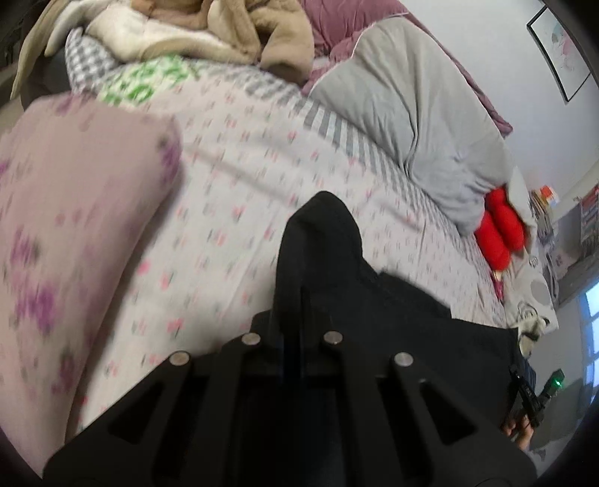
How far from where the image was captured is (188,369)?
0.203 feet

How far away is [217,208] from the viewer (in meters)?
0.251

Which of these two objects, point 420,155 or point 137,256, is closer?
point 137,256

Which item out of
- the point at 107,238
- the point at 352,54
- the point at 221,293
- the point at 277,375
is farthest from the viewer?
the point at 352,54

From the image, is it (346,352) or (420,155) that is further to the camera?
(420,155)

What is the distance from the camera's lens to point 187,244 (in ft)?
0.703

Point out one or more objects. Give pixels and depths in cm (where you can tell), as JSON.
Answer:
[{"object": "pink floral pillow", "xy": [75, 225]}, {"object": "large black garment", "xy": [397, 311], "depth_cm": 22.3}, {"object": "cherry-print bed sheet", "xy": [232, 195], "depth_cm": 26.7}]

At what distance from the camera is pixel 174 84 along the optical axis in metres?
0.270

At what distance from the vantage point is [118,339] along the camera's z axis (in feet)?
0.462

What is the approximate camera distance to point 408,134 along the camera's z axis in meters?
0.489

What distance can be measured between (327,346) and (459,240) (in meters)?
0.702

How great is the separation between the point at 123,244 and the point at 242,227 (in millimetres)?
136

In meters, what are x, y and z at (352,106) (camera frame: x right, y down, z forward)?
(0.142, -0.300, 0.459)

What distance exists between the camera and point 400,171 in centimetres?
51.2

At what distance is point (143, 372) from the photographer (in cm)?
13.9

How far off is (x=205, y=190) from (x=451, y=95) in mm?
746

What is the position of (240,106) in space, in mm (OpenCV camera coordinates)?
(-72, -187, 289)

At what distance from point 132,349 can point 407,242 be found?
42.8 centimetres
